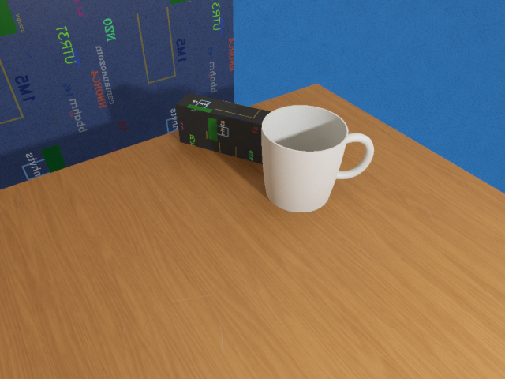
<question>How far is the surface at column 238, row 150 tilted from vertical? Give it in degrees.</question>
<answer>0</answer>
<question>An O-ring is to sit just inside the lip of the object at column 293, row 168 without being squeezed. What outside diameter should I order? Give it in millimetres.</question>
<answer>92</answer>
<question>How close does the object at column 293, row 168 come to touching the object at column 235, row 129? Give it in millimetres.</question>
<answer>8</answer>
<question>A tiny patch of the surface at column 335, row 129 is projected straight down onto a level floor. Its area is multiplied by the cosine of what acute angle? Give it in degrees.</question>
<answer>88</answer>
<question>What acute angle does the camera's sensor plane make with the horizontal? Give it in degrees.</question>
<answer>49</answer>
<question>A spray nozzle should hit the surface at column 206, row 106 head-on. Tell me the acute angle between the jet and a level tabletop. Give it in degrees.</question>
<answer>90</answer>
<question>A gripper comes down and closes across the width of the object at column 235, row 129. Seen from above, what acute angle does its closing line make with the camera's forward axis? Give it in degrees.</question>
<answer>23</answer>
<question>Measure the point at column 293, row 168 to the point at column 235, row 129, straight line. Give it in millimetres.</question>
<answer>132</answer>
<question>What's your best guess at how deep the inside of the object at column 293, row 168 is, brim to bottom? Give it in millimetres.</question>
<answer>89</answer>
